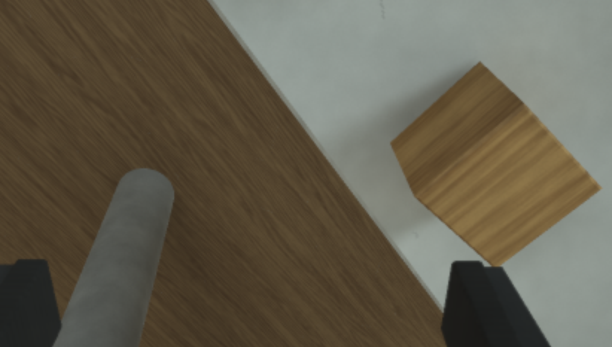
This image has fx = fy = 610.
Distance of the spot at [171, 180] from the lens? 95.6 centimeters or so.
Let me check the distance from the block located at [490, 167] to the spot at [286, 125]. That's roughly 74.3 centimeters.
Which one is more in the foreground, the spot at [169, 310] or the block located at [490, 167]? The block located at [490, 167].
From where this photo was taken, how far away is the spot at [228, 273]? 104.6 centimeters.
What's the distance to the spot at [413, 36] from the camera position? That's 21.7 centimeters.
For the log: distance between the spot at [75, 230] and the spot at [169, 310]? Estimated: 22.2 centimeters.
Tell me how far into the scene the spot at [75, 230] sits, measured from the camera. About 98.5 centimeters.
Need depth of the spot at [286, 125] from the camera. Somewhere near 92.7 centimeters.
